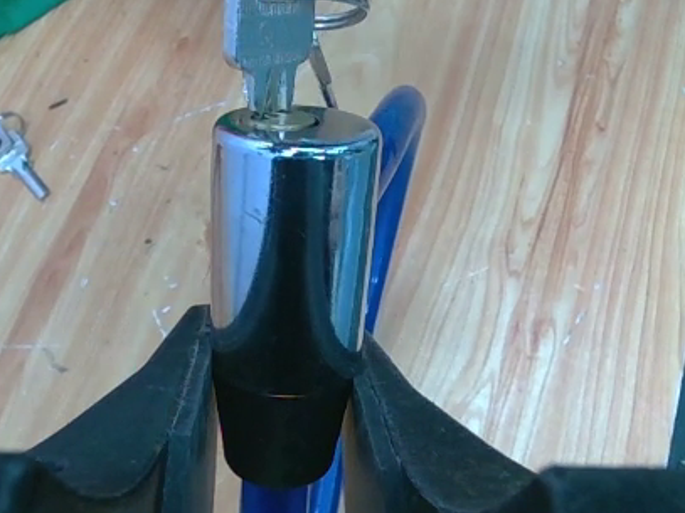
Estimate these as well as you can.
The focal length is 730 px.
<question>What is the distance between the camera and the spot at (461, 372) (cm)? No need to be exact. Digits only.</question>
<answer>30</answer>
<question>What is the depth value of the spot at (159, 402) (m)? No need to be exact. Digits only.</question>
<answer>0.10</answer>
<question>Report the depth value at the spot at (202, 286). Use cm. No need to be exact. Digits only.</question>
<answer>31</answer>
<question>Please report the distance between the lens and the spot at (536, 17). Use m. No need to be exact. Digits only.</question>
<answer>0.37</answer>
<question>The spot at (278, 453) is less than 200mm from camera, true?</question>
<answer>Yes</answer>
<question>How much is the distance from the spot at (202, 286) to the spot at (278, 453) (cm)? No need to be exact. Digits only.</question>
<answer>21</answer>
